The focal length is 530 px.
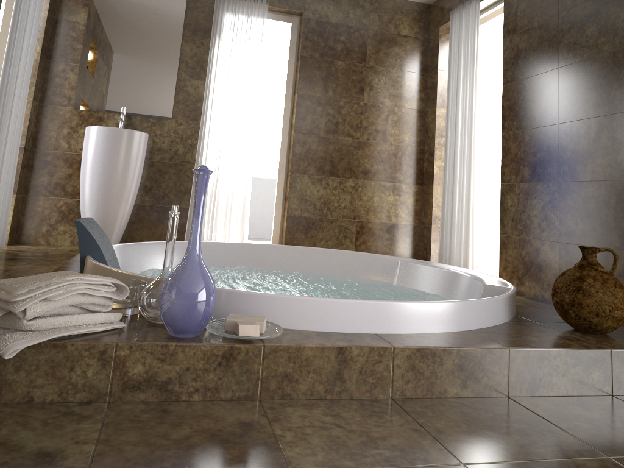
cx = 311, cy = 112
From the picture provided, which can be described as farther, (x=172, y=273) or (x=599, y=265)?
(x=599, y=265)

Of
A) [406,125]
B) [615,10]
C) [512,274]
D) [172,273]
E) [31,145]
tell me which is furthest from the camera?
[406,125]

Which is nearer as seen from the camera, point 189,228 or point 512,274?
point 512,274

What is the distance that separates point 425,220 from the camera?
477cm

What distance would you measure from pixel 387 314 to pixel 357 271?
61.5 inches

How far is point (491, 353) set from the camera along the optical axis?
1398mm

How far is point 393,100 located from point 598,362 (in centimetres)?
357

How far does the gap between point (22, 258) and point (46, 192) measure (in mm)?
972

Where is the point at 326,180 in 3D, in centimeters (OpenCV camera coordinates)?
(13, 60, 467)

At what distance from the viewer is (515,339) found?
59.6 inches

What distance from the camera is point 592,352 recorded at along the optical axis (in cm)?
148

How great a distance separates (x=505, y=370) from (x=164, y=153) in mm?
3431

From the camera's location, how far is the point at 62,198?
4.10m

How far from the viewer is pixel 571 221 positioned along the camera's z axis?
10.0ft

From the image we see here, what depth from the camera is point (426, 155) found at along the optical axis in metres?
4.91

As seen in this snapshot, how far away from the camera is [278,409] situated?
3.89 feet

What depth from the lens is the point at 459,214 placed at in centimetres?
414

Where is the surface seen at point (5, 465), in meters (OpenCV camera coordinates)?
(-0.50, 0.58, 0.86)

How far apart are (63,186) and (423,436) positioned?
146 inches

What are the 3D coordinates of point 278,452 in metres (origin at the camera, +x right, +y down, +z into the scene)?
(-0.06, 0.63, 0.98)

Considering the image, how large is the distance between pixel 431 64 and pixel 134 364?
428 cm

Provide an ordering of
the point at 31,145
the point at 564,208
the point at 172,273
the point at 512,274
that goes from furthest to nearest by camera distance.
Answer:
the point at 31,145 → the point at 512,274 → the point at 564,208 → the point at 172,273

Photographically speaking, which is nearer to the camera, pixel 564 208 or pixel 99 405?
pixel 99 405
